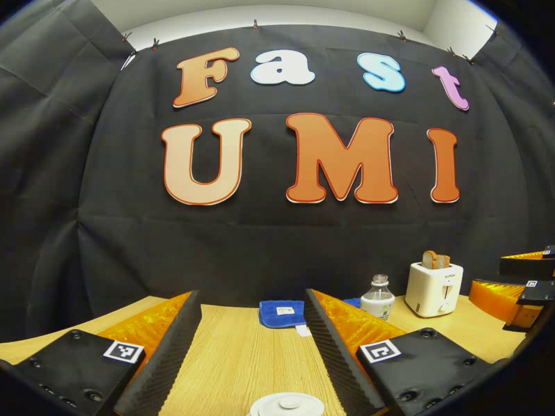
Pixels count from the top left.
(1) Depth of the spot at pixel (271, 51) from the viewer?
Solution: 707 mm
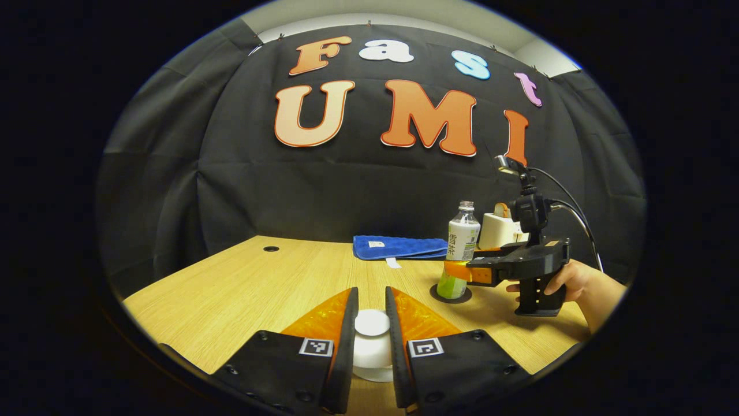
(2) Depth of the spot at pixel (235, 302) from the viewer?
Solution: 239 mm
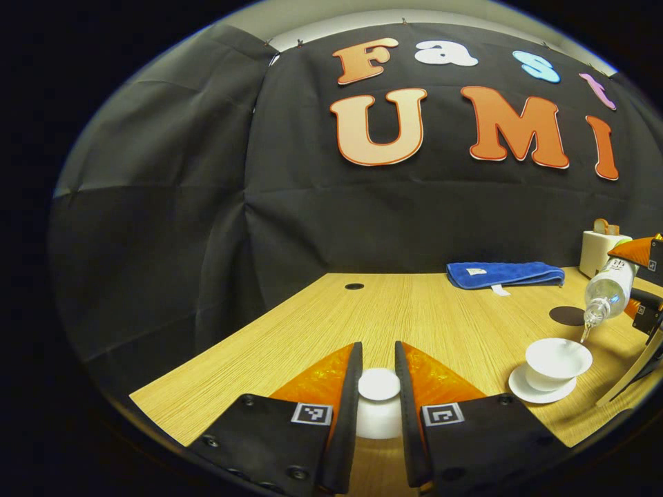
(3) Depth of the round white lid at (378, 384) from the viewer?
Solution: 93 mm
